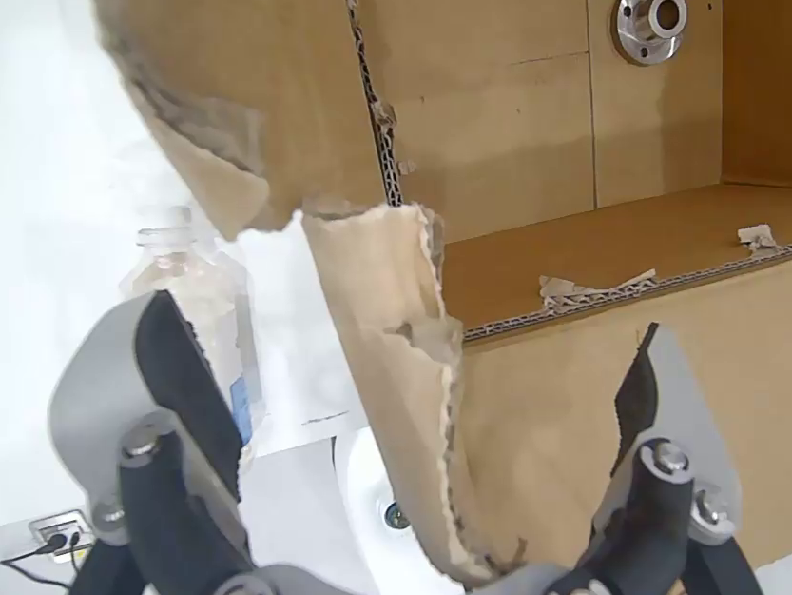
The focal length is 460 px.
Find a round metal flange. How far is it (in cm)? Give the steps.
Location: (649, 23)
Edges: (614, 10), (682, 33)
Apparent size = √((682 - 614)² + (33 - 10)²) = 72 px
Actual size ≈ 5.0 cm
Depth = focal length × actual size / apparent size = 460 × 5.0 / 72 = 31.9 cm
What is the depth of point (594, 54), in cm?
31.5
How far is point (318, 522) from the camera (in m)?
1.098
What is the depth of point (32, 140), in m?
0.259
